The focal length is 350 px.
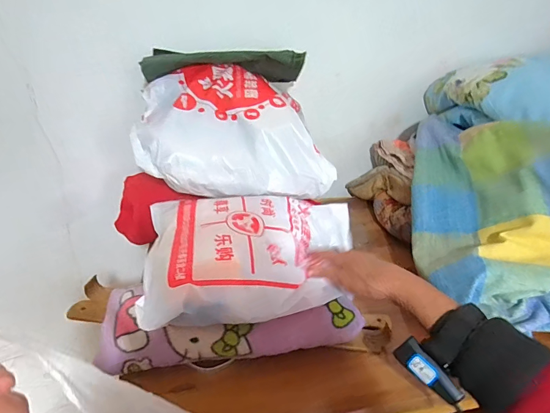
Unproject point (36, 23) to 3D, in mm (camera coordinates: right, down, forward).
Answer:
(-439, -337, 650)

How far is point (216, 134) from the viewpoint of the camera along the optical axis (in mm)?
532

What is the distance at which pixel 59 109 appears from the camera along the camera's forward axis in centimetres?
71.8

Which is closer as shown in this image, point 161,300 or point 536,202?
point 161,300

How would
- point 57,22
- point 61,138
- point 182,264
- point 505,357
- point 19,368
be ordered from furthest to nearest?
1. point 19,368
2. point 61,138
3. point 57,22
4. point 182,264
5. point 505,357

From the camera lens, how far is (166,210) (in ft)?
1.80

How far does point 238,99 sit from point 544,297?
0.51 meters

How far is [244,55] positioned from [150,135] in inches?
8.48

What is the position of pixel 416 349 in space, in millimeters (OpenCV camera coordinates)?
(145, 147, 362)

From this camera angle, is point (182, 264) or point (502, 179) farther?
point (502, 179)

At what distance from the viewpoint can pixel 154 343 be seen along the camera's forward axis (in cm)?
41.0

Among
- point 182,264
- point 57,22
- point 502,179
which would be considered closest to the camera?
point 182,264

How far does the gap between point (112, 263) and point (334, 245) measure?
581 mm

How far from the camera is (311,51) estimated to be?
2.586ft

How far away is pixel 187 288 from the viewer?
377mm

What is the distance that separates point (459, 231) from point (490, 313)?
0.14m

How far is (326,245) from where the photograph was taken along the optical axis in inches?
21.23

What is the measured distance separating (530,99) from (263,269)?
522mm

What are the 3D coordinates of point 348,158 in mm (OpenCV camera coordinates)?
(186, -121, 890)

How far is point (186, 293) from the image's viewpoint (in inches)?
14.84

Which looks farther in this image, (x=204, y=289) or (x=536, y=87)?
(x=536, y=87)

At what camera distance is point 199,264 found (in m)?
0.40

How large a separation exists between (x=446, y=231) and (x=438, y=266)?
86mm
